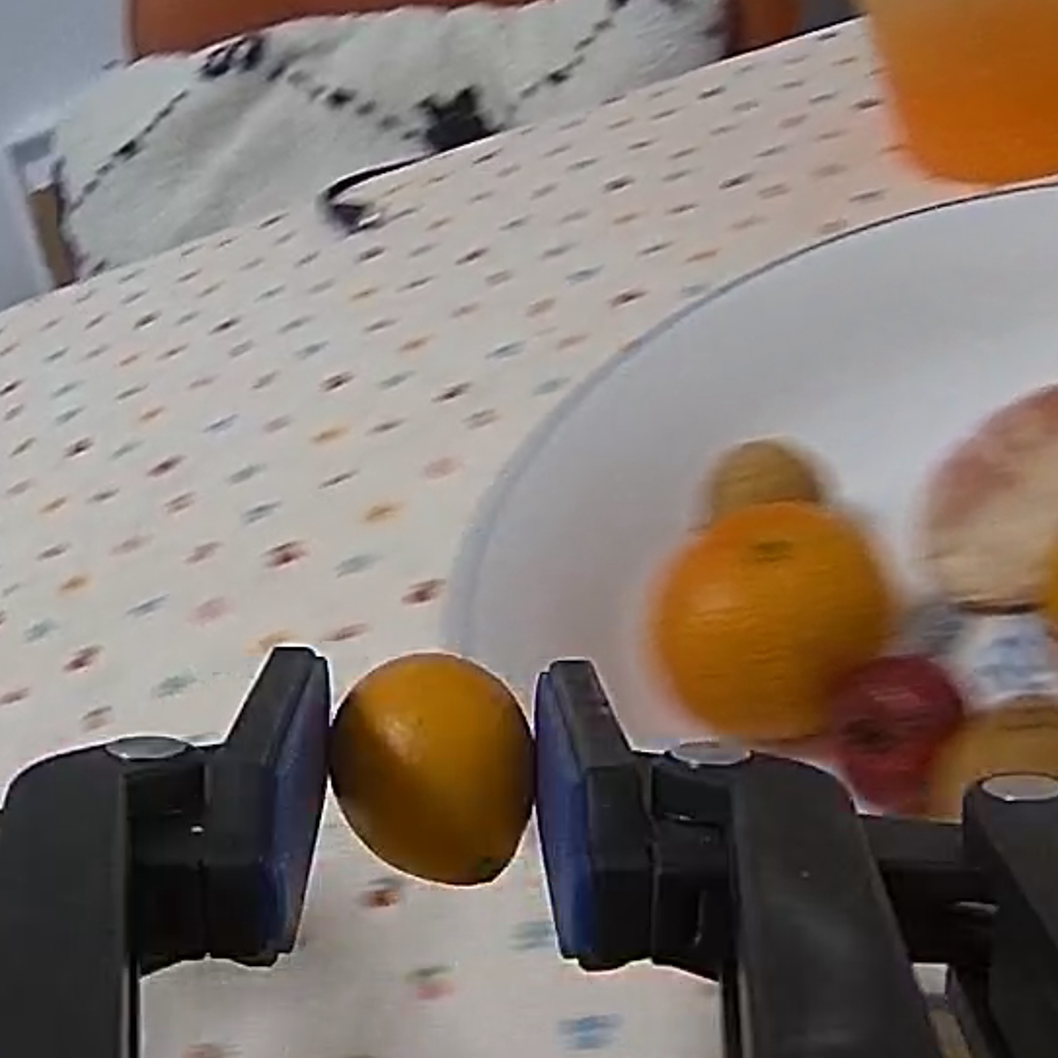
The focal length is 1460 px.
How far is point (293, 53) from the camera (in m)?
0.919
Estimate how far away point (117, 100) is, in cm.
97.2
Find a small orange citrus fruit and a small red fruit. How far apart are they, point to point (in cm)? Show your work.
Small orange citrus fruit: at (427, 766), depth ≈ 12.5 cm
Small red fruit: at (895, 717), depth ≈ 21.1 cm
Difference across the image ≈ 7.4 cm
Depth difference = 21.1 - 12.5 = 8.6 cm
Distance = sqrt(difference across the image^2 + depth difference^2) = sqrt(7.4^2 + 8.6^2) = 11.3 cm
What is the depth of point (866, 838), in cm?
8.6
